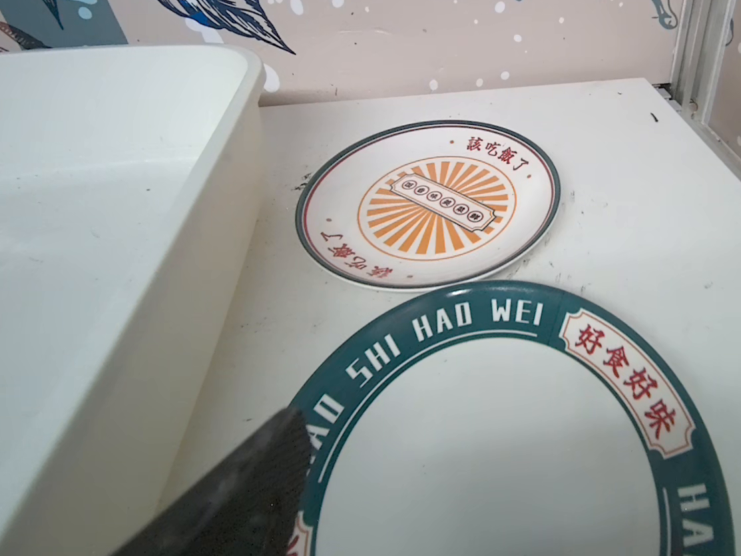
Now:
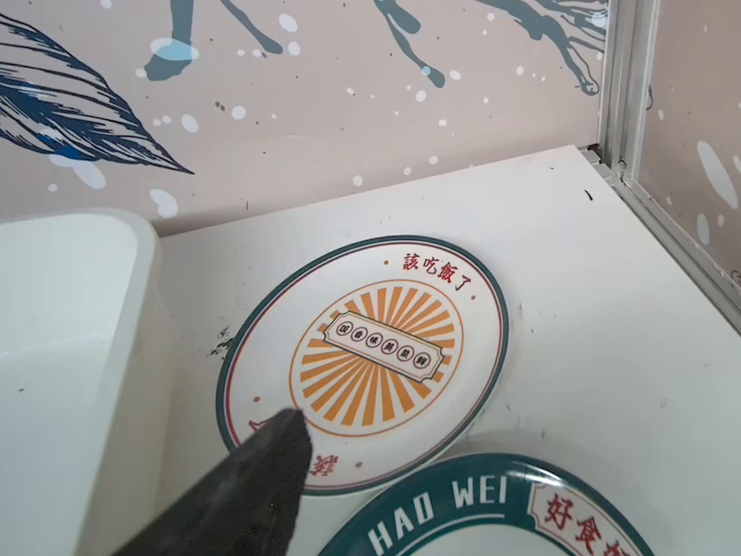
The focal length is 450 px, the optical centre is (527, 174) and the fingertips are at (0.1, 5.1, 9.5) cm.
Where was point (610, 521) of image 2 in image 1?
[640, 351]
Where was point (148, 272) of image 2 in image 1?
[246, 98]
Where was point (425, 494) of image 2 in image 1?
[465, 303]
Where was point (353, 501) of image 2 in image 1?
[402, 294]
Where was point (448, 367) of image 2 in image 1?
[498, 225]
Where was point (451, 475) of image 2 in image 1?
[491, 294]
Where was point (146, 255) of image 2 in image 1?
[249, 81]
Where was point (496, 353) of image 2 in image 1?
[544, 218]
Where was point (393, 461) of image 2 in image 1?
[440, 277]
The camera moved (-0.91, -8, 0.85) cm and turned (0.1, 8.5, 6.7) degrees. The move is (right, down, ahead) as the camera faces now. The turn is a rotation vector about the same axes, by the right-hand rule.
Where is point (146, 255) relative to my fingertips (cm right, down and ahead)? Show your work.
In image 1: (249, 81)
Lens distortion: small
Corrected for the turn = (249, 81) rotated by (-0.1, -8.5, -6.7) degrees = (136, 112)
Parallax in y = 112 - 255 = -143 px
Pixels from centre = 112 - 174 = -62 px
Depth = (focal length × move down - pixels from centre × move ahead) / parallax = (450 × (-8) - (-62) × 0.85) / (-143) = (-3600 - (-52.7)) / (-143) = -3547.3 / (-143) = 24.8 cm
Right of the camera ≈ -21.1 cm
Down from the camera ≈ 4.2 cm
Offset = (right, down, depth) - fingertips = (-21.1, 4.2, 24.8) - (0.1, 5.1, 9.5) = (-21.2, -0.9, 15.3) cm
If I closed now, would that point be between the fingertips? no
